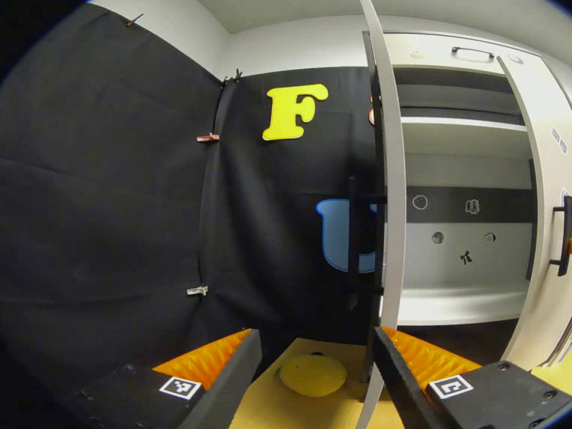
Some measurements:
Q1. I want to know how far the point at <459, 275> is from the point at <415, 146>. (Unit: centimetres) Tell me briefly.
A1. Roughly 46.6 cm in a straight line.

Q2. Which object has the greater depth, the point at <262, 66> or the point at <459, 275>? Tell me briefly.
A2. It would be the point at <262, 66>.

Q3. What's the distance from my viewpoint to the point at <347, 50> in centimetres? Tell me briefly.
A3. About 99.4 cm from the camera.

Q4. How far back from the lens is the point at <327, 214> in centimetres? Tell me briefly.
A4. It's roughly 96.5 cm from the lens.

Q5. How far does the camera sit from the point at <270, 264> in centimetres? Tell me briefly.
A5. It's 98.7 cm away.

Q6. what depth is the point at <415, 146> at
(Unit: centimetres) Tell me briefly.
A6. Approximately 57.7 cm.

